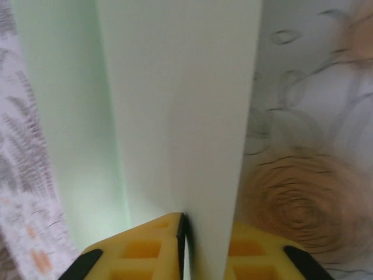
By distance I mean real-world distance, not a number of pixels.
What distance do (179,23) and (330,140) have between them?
0.062 m

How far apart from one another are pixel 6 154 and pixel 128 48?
0.766ft

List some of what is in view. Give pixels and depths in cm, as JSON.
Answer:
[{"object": "folded paper", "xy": [174, 105], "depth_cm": 9.0}]

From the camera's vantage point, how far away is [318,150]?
0.066 metres

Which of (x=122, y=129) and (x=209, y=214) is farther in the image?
(x=122, y=129)

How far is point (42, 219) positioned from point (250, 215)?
24.1 cm

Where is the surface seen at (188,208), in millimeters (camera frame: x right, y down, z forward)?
(0, 28, 93)

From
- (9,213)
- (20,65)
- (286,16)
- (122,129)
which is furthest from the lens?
(9,213)

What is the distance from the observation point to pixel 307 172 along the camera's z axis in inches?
2.75

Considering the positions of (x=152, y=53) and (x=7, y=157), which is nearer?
(x=152, y=53)

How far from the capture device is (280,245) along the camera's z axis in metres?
0.064

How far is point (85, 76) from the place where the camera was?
125 millimetres

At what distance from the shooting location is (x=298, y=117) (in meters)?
0.067

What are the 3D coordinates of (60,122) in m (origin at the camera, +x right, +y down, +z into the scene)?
(-0.080, -0.011, 0.141)

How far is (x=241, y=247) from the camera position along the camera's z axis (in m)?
0.070

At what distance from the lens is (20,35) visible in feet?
0.498

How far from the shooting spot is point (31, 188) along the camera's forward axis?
230mm

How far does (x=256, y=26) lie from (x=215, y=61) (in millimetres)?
16
